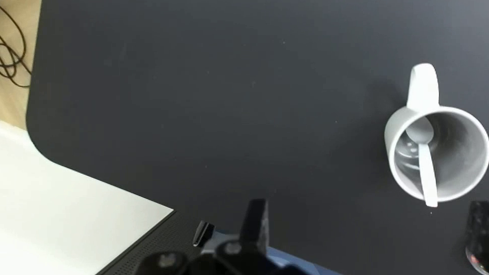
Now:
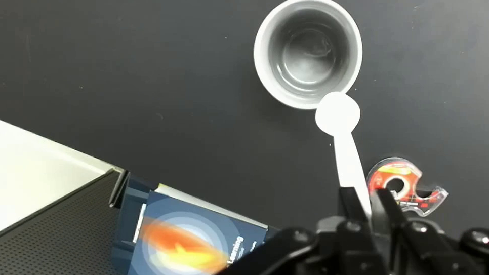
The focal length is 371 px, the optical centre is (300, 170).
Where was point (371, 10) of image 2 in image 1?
[472, 94]
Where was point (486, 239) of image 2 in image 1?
on the gripper
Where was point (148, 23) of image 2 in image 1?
[265, 112]
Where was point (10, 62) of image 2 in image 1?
[145, 148]
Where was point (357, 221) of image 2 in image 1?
on the gripper
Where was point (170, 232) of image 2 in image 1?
out of view
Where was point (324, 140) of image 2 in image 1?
[424, 210]
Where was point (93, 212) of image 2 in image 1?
[172, 249]
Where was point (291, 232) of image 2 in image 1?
on the gripper
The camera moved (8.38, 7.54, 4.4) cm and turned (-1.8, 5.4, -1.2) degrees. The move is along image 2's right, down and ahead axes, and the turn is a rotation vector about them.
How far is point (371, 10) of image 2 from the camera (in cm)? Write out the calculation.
Match in image 1: (472, 94)
Lens distortion: small
Corrected for the turn = (472, 94) rotated by (1.8, -5.4, 1.2) degrees = (434, 88)
Disparity in y = 88 − 10 = 78 px
Pixels from centre = 88 − 170 = -82 px
Depth = (focal length × move down − pixels from centre × move ahead) / disparity = (371 × 7.54 − (-82) × 4.4) / 78 = (2797.34 − (-360.8)) / 78 = 3158.14 / 78 = 40.5 cm
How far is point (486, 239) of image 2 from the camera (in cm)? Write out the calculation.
Match in image 1: it moves with the camera, so can't triangulate
Estimated depth ≈ 11.9 cm
